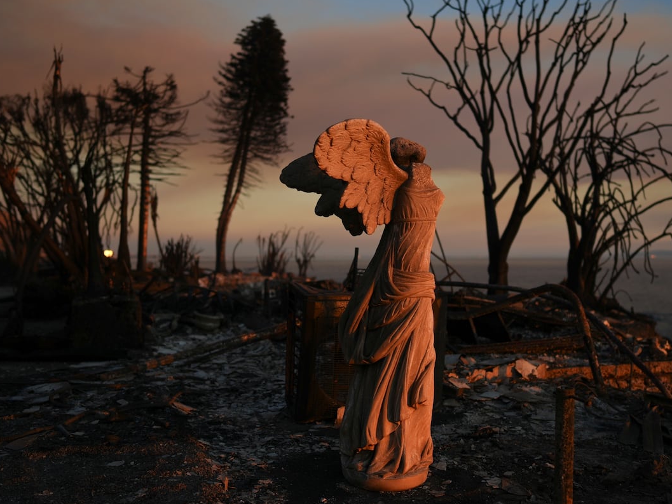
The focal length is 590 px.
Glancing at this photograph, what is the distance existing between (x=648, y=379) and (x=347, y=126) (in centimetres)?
574

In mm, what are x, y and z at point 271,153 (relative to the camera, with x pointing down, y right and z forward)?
(-3680, -2358, 22121)

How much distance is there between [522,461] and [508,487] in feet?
2.09

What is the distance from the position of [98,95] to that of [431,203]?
1108 cm

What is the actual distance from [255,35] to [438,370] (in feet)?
60.1

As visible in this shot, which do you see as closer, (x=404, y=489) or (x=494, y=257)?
(x=404, y=489)

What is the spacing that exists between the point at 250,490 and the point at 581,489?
7.55 ft

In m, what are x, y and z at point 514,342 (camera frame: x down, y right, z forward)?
(1.22, 2.40, 7.77)

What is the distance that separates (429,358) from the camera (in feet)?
13.4

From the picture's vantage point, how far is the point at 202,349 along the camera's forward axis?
7.80 meters

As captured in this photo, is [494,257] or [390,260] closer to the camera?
[390,260]

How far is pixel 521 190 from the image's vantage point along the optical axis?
1177cm

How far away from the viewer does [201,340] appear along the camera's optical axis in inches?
377

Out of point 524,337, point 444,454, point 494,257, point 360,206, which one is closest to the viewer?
point 360,206

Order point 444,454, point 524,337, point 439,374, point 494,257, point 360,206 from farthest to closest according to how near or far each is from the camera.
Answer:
point 494,257
point 524,337
point 439,374
point 444,454
point 360,206

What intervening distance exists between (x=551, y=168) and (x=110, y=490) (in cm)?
1009

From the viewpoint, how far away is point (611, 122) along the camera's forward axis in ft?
37.7

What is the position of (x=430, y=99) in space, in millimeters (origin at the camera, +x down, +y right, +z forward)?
(-3200, 1987, 12168)

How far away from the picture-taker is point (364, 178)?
4.00m

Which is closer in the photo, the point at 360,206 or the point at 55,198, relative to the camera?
the point at 360,206

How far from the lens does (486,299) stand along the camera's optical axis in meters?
8.96

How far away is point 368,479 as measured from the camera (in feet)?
13.0

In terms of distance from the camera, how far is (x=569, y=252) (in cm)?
1190
